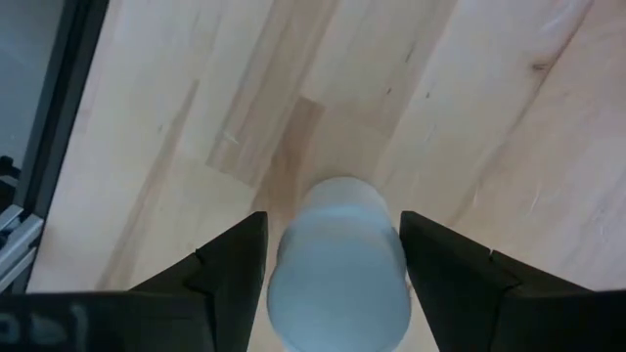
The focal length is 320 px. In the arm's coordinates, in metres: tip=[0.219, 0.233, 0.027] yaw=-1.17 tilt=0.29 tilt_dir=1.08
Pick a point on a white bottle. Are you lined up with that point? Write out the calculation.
White bottle: pixel (336, 264)
Where the gripper would land: (341, 228)
Offset right in the picture ≈ 0.002 m
Offset up in the picture ≈ -0.001 m
Picture right, in the arm's axes = (cos(yaw), sin(yaw)) = (cos(-1.17), sin(-1.17)) = (0.390, -0.921)
Picture up, in the arm's axes = (-sin(yaw), cos(yaw)) = (0.921, 0.390)
Move = offset right * picture right + offset up * picture up = 0.002 * (0.390, -0.921) + (-0.001) * (0.921, 0.390) = (0.000, -0.002) m
Goal = tip + move = (0.219, 0.233) + (0.000, -0.002) = (0.219, 0.231) m
Length of the move = sqrt(0.000^2 + (-0.002)^2) = 0.002 m
Lined up (within 0.02 m)? 0.002 < 0.02, so yes
